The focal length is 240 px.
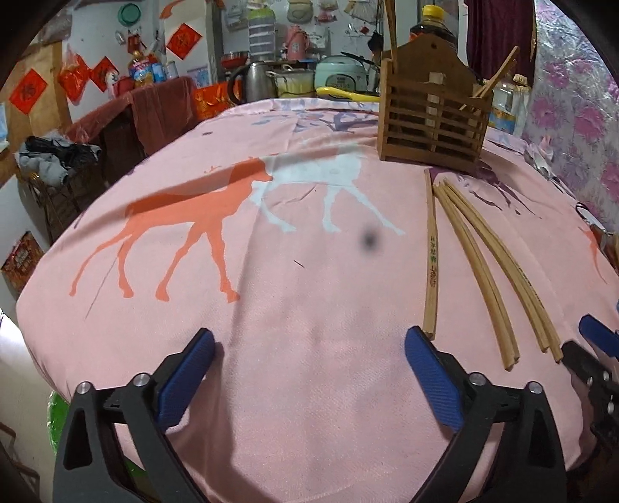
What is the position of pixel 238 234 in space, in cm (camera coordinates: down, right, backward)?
(-2.2, -5.4, -17.2)

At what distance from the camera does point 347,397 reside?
93mm

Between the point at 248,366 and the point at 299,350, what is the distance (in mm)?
26

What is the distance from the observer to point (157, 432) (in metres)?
0.043

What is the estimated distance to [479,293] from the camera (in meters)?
0.130

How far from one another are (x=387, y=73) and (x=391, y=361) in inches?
11.24

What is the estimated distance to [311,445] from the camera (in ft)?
0.255

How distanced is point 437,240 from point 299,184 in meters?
0.136

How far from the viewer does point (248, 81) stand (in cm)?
75.3

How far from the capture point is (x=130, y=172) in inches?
11.79

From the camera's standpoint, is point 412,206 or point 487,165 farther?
point 487,165

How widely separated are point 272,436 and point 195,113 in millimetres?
2232

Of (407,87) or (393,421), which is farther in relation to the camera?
(407,87)

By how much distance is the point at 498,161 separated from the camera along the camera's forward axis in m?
0.313

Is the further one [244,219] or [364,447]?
[244,219]

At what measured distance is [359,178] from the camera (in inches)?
9.18

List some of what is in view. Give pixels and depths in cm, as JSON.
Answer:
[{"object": "pink deer-print counter", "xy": [271, 271], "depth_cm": 14.6}]

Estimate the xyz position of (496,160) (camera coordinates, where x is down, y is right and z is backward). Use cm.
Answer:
(-19.4, 34.8, -31.4)
